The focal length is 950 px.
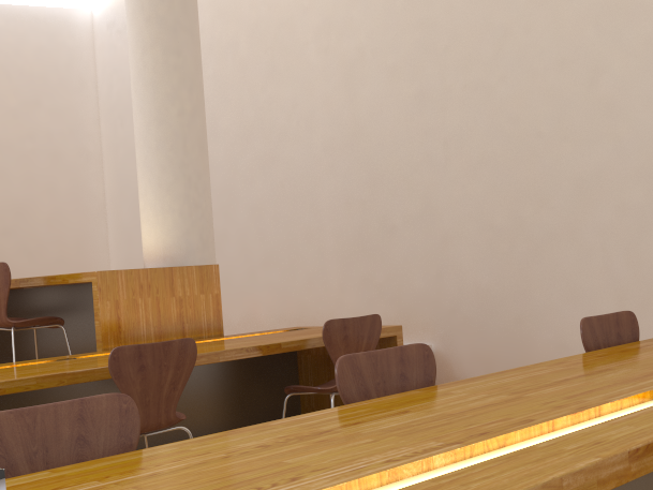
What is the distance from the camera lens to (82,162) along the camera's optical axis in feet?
28.4

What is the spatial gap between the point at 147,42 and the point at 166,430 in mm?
2740

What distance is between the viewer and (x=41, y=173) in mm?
8352

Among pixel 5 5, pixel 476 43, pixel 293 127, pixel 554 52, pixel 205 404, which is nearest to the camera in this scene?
pixel 205 404

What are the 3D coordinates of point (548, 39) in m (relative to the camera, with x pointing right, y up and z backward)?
(1.29, 1.20, -5.65)

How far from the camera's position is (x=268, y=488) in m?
1.33

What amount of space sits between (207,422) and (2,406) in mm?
1145

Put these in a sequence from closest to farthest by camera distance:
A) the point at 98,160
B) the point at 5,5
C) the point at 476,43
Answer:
the point at 476,43, the point at 5,5, the point at 98,160

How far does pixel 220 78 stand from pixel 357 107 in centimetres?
150

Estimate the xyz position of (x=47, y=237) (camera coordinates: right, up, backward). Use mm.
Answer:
(-2475, 67, -8343)

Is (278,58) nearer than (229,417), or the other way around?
(229,417)

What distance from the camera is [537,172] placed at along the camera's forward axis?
5.72 m

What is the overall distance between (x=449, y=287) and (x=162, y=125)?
2.11m

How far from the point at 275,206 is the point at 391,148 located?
47.4 inches

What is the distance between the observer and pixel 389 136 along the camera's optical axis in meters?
6.48

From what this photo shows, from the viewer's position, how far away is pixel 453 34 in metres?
6.10

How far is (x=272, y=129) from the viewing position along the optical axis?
725 centimetres

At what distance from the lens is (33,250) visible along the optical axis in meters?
8.23

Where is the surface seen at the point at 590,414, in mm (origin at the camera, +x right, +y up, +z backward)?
(508, -327, -1849)

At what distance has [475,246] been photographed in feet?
19.8

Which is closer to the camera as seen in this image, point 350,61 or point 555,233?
point 555,233

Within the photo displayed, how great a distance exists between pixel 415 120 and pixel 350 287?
127cm

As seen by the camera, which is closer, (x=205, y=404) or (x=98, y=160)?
(x=205, y=404)
